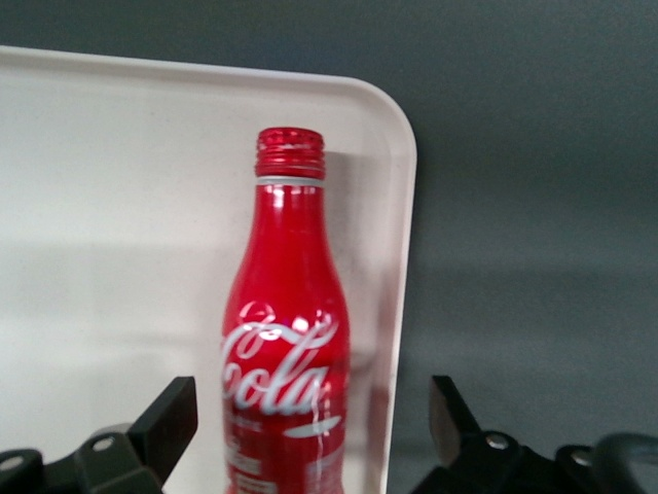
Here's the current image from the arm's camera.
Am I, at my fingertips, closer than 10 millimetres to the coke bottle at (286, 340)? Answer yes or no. no
